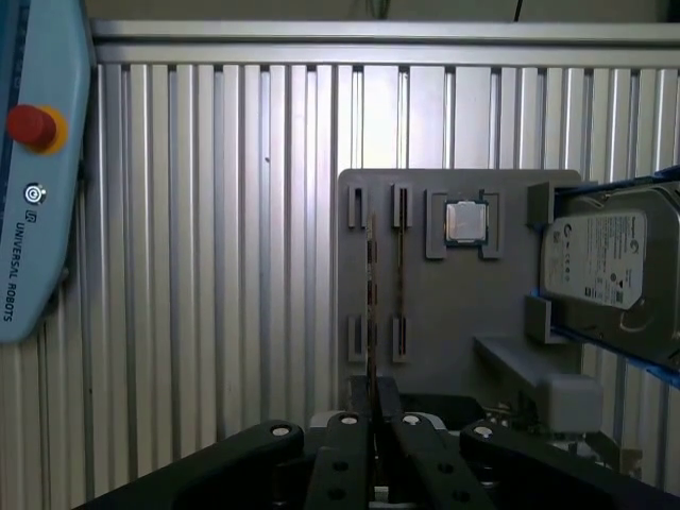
[request] Putting the hard drive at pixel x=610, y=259 into the spot the square silver processor chip at pixel x=465, y=215 currently occupies means moving it which way in the image, right or left?
1: right
2: left
[reply] 2: left
[request] Which direction, left or right, is a sideways-moving arm going if it passes over the square silver processor chip at pixel x=465, y=215 before the hard drive?
1: left
2: right
[reply] 2: right
